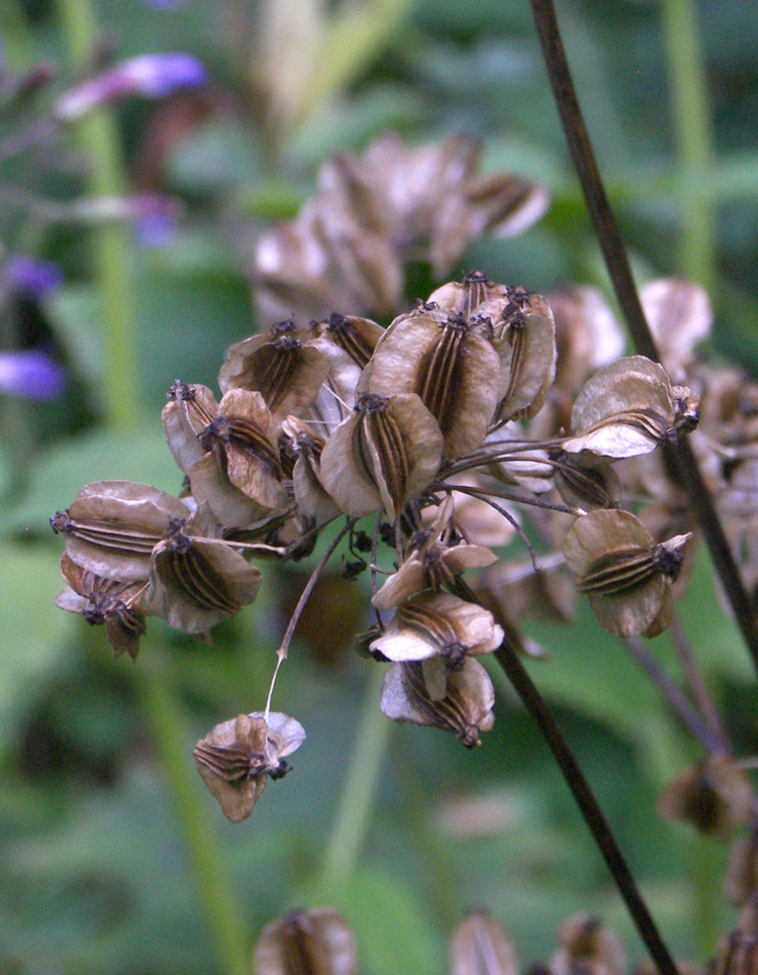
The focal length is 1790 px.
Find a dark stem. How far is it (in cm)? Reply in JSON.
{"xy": [579, 795], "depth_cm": 8.6}
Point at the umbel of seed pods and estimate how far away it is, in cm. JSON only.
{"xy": [400, 474], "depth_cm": 8.5}
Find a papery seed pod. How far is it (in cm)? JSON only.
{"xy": [441, 373], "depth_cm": 8.6}
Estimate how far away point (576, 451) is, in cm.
8.7
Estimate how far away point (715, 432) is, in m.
0.111
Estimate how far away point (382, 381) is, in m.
0.086
